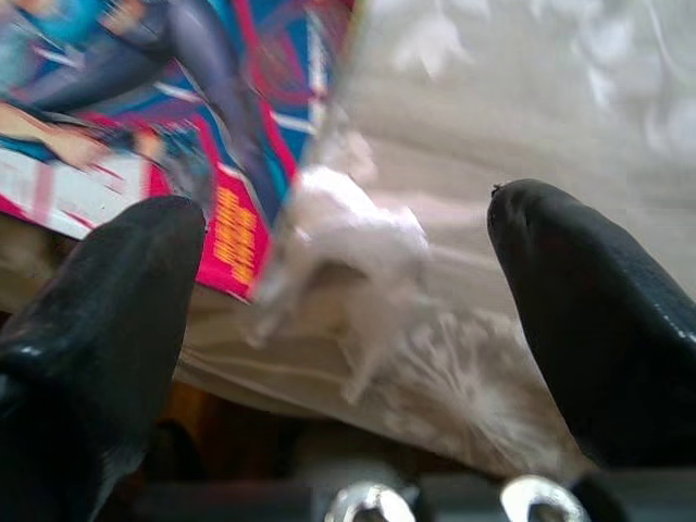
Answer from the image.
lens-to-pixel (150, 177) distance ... 0.169 m
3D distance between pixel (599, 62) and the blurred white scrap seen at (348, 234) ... 0.126 m
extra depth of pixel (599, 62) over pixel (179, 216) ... 0.095 m
